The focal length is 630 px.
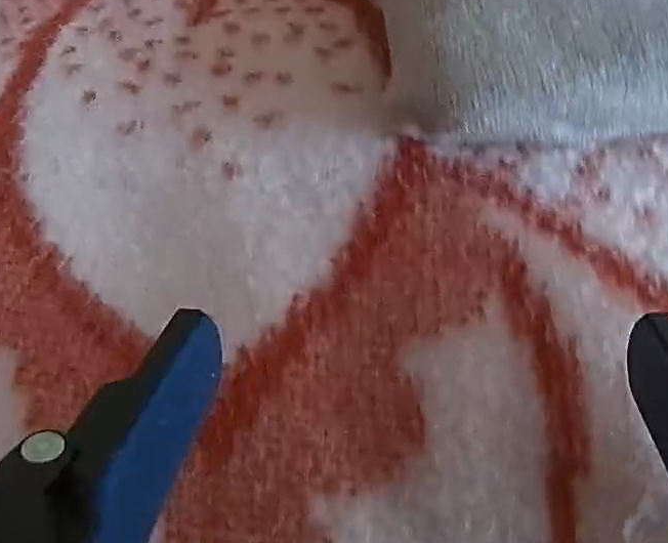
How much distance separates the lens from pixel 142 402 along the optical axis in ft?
0.313

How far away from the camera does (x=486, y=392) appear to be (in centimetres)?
16.2

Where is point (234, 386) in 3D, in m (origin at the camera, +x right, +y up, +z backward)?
(-0.028, -0.032, -0.171)

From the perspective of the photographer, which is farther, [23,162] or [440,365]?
[23,162]

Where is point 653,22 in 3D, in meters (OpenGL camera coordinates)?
(0.092, 0.070, -0.156)

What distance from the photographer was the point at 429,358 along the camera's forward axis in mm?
169

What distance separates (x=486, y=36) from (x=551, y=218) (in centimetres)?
5.8

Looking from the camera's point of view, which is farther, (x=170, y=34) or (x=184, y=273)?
(x=170, y=34)

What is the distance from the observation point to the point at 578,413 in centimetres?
15.5

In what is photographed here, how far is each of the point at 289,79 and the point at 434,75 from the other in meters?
0.067

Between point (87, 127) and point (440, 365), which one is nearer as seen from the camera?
point (440, 365)

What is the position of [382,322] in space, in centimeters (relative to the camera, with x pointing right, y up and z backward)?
(1.3, -1.4, -17.6)

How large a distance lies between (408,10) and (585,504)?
149mm

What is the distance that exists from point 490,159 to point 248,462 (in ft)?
0.382

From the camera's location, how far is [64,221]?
19.5 cm

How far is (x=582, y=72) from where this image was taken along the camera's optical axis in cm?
16.0

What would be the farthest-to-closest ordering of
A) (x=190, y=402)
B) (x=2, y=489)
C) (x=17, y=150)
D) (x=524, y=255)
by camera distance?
1. (x=17, y=150)
2. (x=524, y=255)
3. (x=190, y=402)
4. (x=2, y=489)

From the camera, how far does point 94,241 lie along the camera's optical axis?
0.192 metres

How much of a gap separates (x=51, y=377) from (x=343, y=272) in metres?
0.092

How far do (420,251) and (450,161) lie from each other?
33 mm

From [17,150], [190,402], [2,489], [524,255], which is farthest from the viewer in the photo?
[17,150]

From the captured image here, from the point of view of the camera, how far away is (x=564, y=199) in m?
0.184

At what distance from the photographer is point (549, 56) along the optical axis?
16.1 cm
